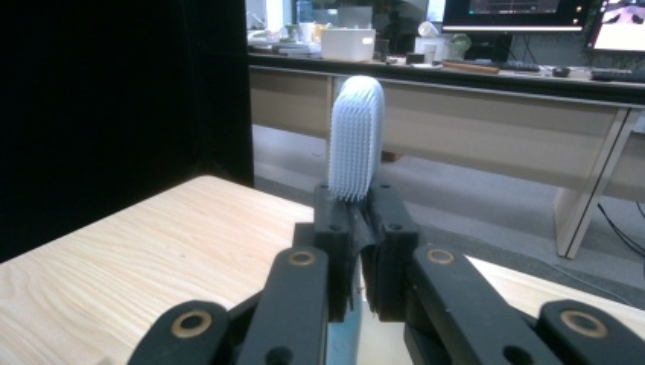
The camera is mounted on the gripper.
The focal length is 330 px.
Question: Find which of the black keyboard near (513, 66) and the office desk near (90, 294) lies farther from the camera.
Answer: black keyboard

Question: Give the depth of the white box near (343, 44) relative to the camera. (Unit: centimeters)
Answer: 155.5

